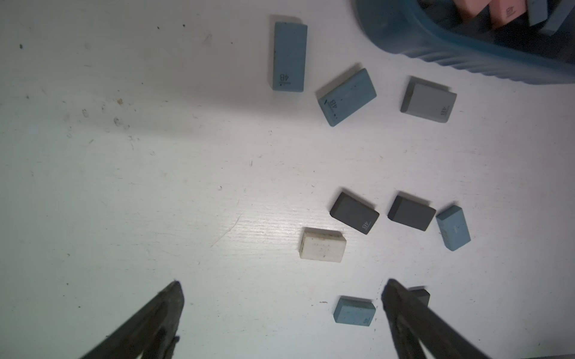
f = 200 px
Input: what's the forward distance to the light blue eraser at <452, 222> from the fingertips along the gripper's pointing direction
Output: 11.2 centimetres
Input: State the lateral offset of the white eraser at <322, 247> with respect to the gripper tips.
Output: 3.8 centimetres to the right
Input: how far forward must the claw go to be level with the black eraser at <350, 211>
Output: 10.1 centimetres
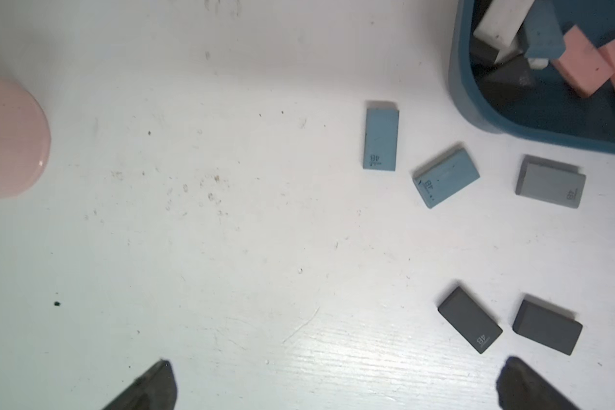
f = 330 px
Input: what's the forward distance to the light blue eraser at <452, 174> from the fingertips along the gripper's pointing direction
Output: 16.5 centimetres
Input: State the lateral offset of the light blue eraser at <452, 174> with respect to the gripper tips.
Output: 8.6 centimetres to the right
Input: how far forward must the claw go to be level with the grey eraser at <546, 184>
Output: 16.0 centimetres
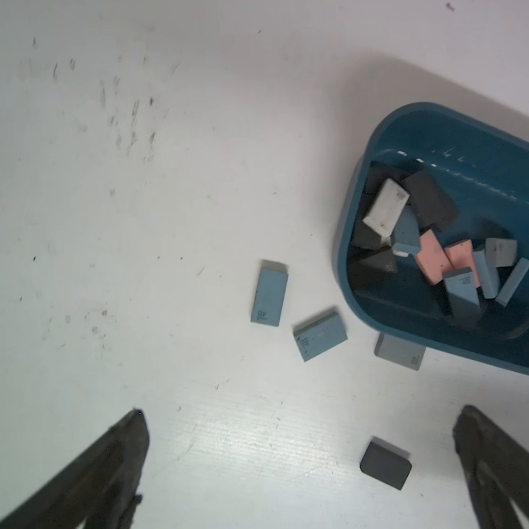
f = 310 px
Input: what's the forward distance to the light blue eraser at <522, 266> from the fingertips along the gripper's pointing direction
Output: 19.3 centimetres
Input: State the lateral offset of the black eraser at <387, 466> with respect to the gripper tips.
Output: 7.8 centimetres to the right
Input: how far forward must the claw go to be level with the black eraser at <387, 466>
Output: 11.1 centimetres
